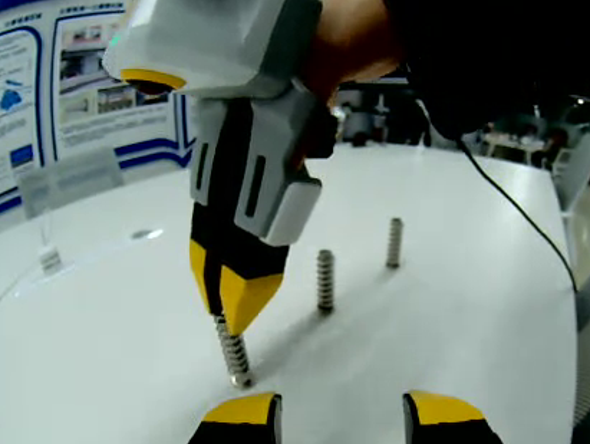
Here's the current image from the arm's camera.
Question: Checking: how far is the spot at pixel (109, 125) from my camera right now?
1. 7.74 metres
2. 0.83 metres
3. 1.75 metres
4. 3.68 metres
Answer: 3. 1.75 metres

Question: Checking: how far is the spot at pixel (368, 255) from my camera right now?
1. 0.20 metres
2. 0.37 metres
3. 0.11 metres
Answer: 2. 0.37 metres

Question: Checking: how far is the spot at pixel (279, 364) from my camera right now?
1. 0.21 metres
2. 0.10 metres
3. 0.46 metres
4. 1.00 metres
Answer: 1. 0.21 metres

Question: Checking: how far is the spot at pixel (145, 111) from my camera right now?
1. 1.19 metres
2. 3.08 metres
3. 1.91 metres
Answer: 3. 1.91 metres

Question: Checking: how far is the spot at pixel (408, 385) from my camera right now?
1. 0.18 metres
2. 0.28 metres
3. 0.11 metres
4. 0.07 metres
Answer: 1. 0.18 metres

